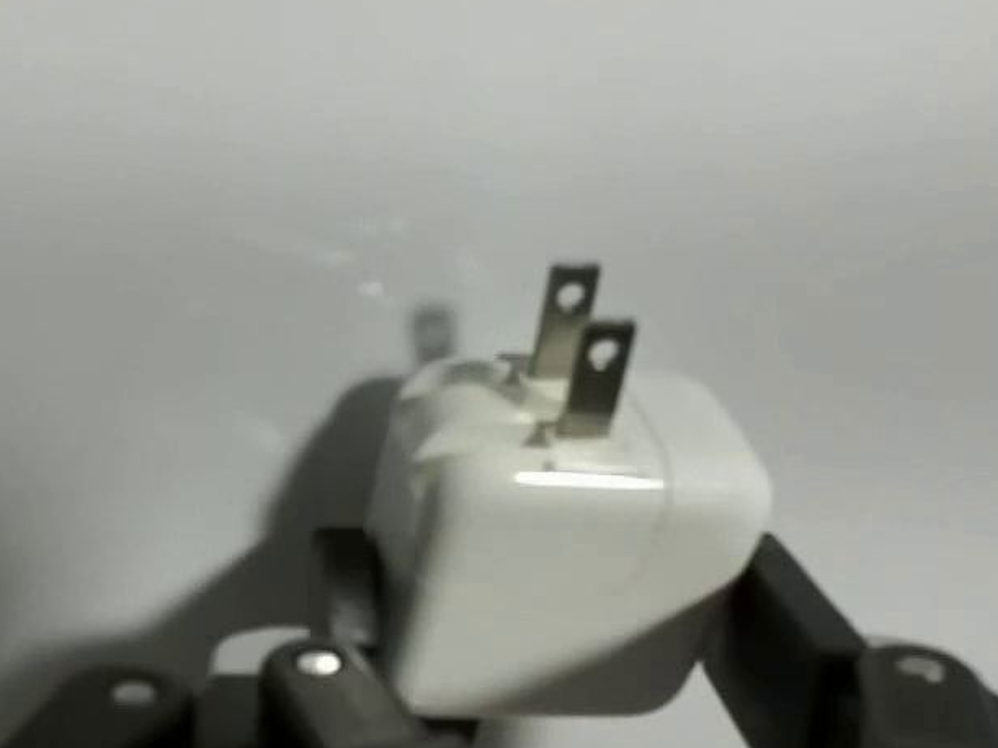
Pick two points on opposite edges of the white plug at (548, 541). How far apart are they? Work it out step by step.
Real span ≈ 5.3 cm
Opposite edges: (404, 380), (679, 686)
Span in the image = √((679 − 404)² + (686 − 380)²) = 411 px
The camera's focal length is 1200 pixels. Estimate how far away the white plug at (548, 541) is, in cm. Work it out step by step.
Distance from the camera = focal length × real span ÷ span in the image = 1200 × 5.3 ÷ 411 = 15.5 cm
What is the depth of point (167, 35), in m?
0.144
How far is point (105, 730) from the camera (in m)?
0.111
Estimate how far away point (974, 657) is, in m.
0.234
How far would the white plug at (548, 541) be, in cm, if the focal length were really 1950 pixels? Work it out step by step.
Distance from the camera = focal length × real span ÷ span in the image = 1950 × 5.3 ÷ 411 = 25.1 cm
